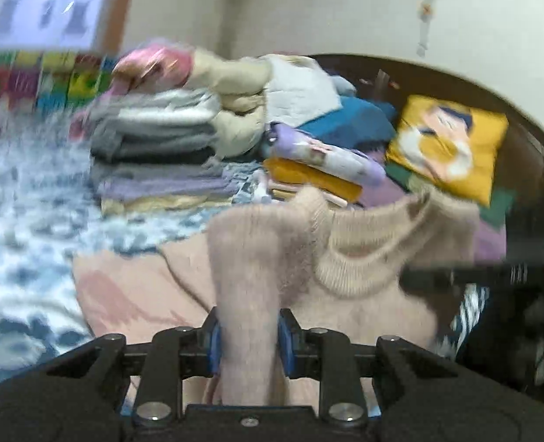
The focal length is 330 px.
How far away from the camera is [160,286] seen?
320mm

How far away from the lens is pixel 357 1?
1.30 meters

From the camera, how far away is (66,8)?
122.2 cm

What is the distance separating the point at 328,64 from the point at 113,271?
141.8 cm

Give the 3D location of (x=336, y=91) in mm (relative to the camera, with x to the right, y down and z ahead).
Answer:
(231, -460, 1086)

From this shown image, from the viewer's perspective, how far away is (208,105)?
1.882ft

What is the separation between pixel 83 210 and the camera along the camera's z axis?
0.48 metres

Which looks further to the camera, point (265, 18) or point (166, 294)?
point (265, 18)

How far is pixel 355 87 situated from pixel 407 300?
1320mm

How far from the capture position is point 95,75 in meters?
1.45

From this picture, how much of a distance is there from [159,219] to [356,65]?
119.5cm

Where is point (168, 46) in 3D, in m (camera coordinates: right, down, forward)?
(-0.300, -0.528, 0.849)

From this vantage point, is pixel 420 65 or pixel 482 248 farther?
pixel 420 65

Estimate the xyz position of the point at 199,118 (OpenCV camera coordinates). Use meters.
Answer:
(-0.130, -0.187, 0.566)

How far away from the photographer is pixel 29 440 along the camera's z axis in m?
0.04

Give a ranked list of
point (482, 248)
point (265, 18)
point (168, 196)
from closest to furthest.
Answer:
point (168, 196) < point (482, 248) < point (265, 18)

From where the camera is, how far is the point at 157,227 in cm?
49.3

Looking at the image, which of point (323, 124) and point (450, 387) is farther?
point (323, 124)

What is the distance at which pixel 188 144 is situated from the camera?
574mm

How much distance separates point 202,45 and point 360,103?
51.93 inches

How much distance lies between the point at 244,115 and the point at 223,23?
1281 millimetres

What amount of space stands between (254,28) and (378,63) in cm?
92.0

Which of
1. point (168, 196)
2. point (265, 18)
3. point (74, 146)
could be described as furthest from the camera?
point (265, 18)
